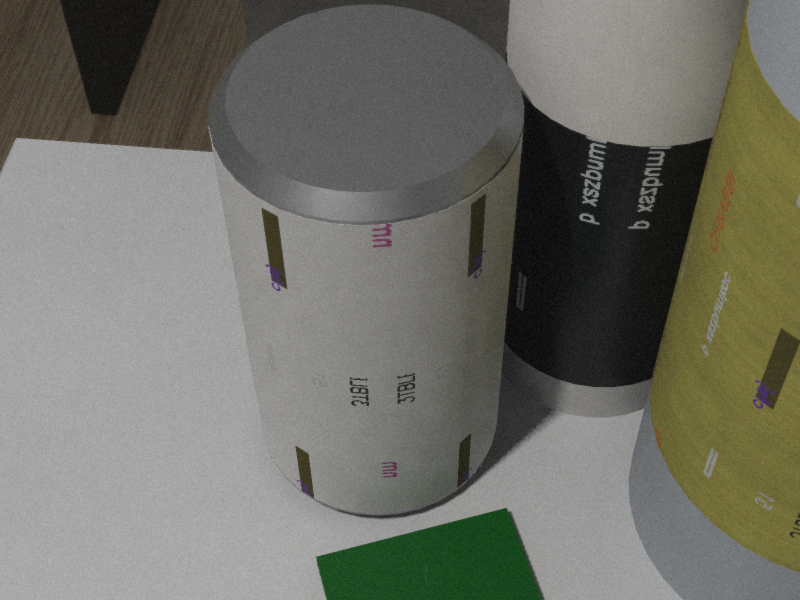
1. i need the depth for the can at (372, 246)
No need to be exact.
24 cm.
2. Which sits in front relative to the camera, pixel (716, 506) or pixel (767, 197)?
Pixel (767, 197).
3. What depth does the camera see pixel (473, 27) at? No need to be exact.
79 cm.
